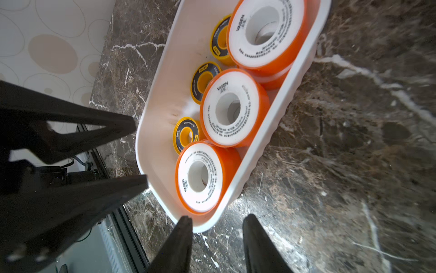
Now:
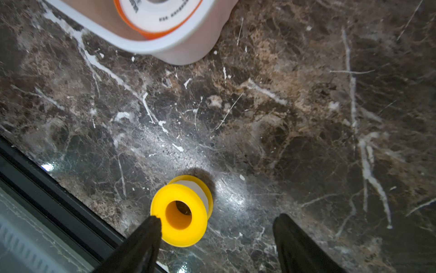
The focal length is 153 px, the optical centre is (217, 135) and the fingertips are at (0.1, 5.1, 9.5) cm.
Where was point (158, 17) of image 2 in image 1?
[195, 200]
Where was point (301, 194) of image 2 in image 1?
out of view
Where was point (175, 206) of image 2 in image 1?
out of view
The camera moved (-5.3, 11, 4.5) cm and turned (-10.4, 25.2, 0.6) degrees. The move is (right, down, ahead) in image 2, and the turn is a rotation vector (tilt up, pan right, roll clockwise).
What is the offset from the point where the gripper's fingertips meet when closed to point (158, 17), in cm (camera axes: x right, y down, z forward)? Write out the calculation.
Same point in image 1: (195, 200)
Lens distortion: small, but non-square pixels can throw off triangulation
Depth: about 10.2 cm
Right of the camera: about -3.9 cm
Down from the camera: about -7.3 cm
Offset = (right, down, depth) - fingertips = (-3.9, -7.3, 10.2) - (0.1, 5.1, 9.5) = (-4.0, -12.4, 0.7) cm
Is that point where the fingertips would close? no
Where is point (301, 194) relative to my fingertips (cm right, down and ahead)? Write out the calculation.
Same point in image 1: out of view, so can't triangulate
Depth: about 15.0 cm
Right of the camera: about 8.3 cm
Down from the camera: about 5.4 cm
Offset = (right, down, depth) - fingertips = (8.3, 5.4, 15.0) - (0.1, 5.1, 9.5) = (8.2, 0.3, 5.5) cm
Is that point where the fingertips would close? no
